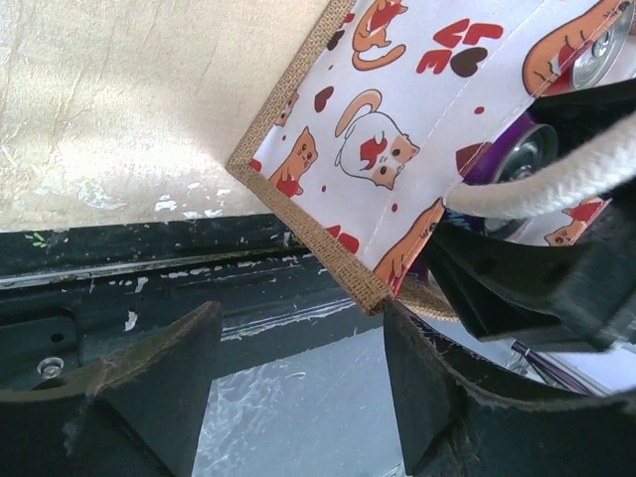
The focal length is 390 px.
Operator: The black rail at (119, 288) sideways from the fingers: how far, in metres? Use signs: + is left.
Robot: 0.119
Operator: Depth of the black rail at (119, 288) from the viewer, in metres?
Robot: 0.240
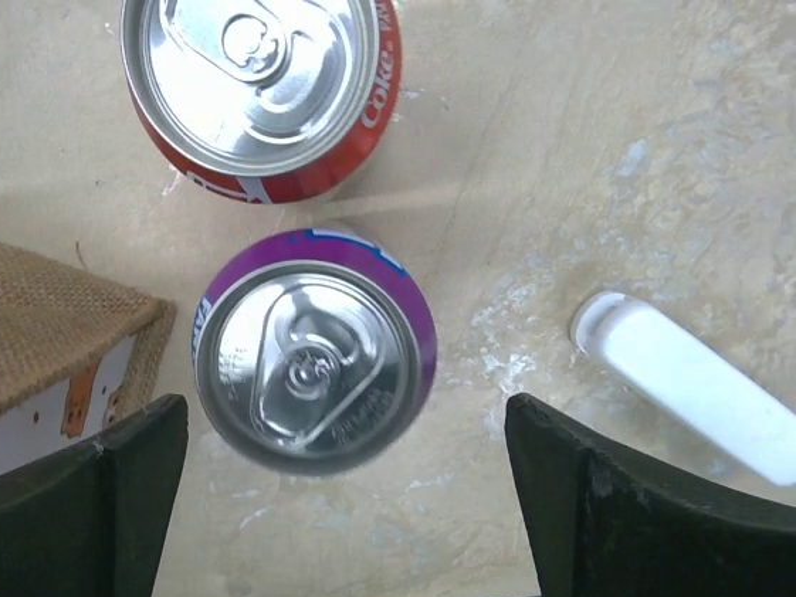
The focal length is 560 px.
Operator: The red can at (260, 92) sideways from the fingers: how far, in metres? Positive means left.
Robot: 0.018
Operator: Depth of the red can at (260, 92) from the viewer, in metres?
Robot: 0.117
